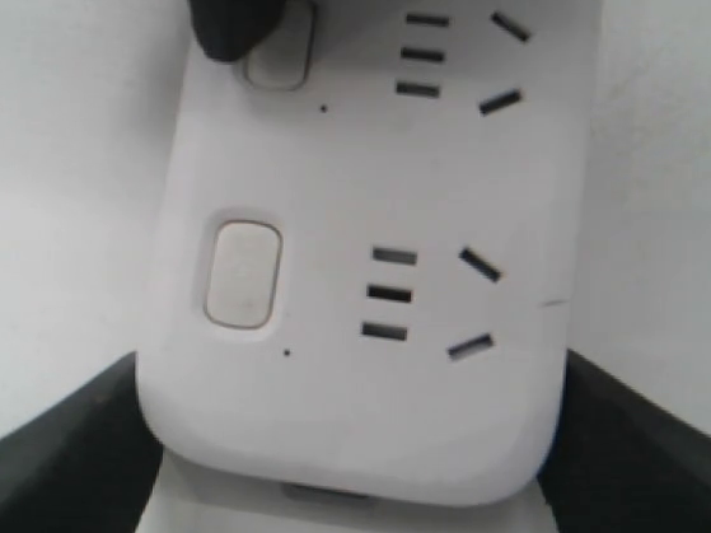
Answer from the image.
Camera-to-point <415, 369> range?
(a) 2.2 cm (b) 4.7 cm (c) 9.7 cm
=> c
camera to point <564, 235> distance pls
(a) 17.5 cm (b) 10.0 cm
=> b
distance camera point <1, 138>
(a) 21.0 cm (b) 13.5 cm
=> b
Tell me the distance from the viewpoint to point <547, 475>.
(a) 11.5 cm (b) 18.7 cm
=> a
How far is point <453, 531> from me, looking through this camera?
(a) 12.5 cm (b) 22.1 cm (c) 7.1 cm
=> a
Estimate the distance between the camera and point <241, 246>.
(a) 14.0 cm (b) 10.0 cm (c) 5.1 cm (d) 7.1 cm
=> b
If you stretched a string from point <415, 369> straight to point <547, 475>, how long would it be?
(a) 3.8 cm (b) 6.2 cm
=> a
Please compute the straight-line distance between point <564, 235> and point <328, 520>.
(a) 7.1 cm (b) 14.6 cm (c) 3.5 cm
=> a
